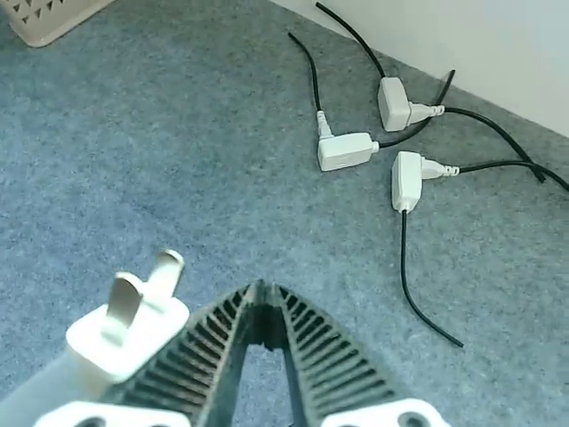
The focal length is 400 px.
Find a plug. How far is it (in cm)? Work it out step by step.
Position in the image: (400, 113)
Opposite edges: (398, 78), (415, 122)
Apparent size = √((415 − 398)² + (122 − 78)²) = 47 px
Physical size ≈ 4.8 cm
Depth = focal length × physical size / apparent size = 400 × 4.8 / 47 = 40.9 cm
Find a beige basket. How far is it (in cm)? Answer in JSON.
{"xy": [40, 21], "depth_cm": 45.8}
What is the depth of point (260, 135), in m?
0.414
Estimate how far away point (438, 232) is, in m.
0.368
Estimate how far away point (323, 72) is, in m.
0.446
